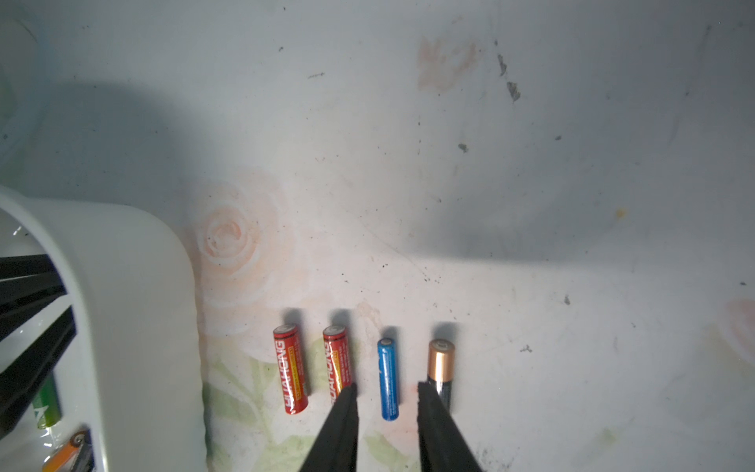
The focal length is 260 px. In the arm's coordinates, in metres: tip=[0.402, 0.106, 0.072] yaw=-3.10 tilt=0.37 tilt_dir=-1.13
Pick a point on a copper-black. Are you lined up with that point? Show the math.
Copper-black: pixel (441, 359)
Spot straight below the gripper: (394, 321)
Gap right in the image ≈ 0.025 m
Gap up in the image ≈ -0.013 m
Image right, in the arm's axes = (cos(yaw), sin(yaw)) = (cos(-3.10), sin(-3.10)) = (-0.999, -0.042)
Image up, in the arm's axes = (-sin(yaw), cos(yaw)) = (0.042, -0.999)
Move = gap right × image right + gap up × image up = 0.025 × (-0.999, -0.042) + (-0.013) × (0.042, -0.999) = (-0.026, 0.012) m
Target = tip + move = (0.402, 0.106) + (-0.026, 0.012) = (0.376, 0.118) m
Length of the move = √((-0.026)² + 0.012²) = 0.029 m
Lined up (within 0.02 m)? 0.029 ≥ 0.02, so no
